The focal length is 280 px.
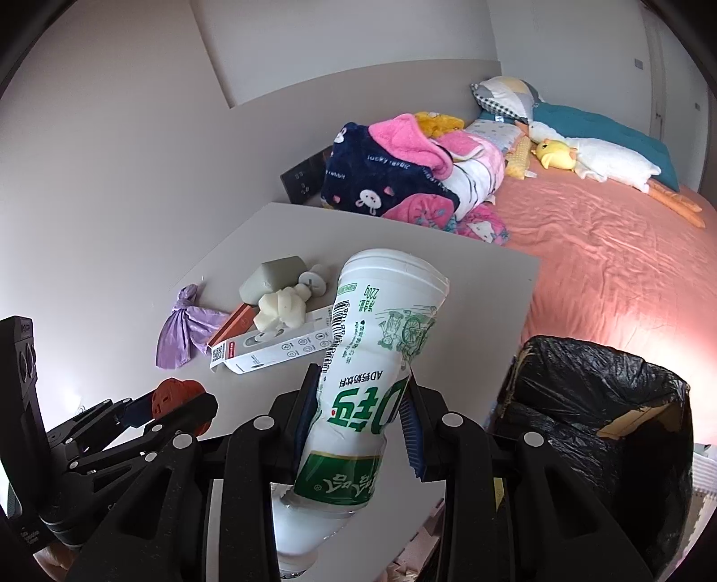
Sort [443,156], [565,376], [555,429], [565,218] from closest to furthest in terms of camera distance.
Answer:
[565,376] → [555,429] → [443,156] → [565,218]

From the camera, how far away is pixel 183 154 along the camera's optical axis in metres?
0.34

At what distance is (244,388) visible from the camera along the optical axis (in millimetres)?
249

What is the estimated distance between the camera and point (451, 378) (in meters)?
0.21

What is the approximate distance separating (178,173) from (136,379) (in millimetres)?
333

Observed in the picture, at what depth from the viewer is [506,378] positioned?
0.20 m

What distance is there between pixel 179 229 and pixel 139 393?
27.9cm

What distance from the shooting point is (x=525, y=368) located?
329mm

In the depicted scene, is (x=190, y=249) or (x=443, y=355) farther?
(x=190, y=249)

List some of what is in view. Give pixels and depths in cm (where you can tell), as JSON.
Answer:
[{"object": "salmon sheet", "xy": [605, 251]}, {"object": "black-lined bin", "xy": [596, 403]}, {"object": "green label", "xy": [372, 372], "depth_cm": 8.8}]

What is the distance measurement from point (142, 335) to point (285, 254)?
284 mm

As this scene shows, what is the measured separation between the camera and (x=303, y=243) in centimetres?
39.0

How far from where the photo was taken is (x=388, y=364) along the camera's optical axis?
8.9cm

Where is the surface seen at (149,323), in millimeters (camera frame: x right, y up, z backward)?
(-353, -36, -366)

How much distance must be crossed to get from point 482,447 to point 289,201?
59.5cm

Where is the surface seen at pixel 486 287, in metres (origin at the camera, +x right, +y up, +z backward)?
(0.131, 0.014, -0.260)

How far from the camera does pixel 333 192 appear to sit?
557 millimetres

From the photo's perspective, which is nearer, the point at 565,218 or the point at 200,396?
the point at 200,396
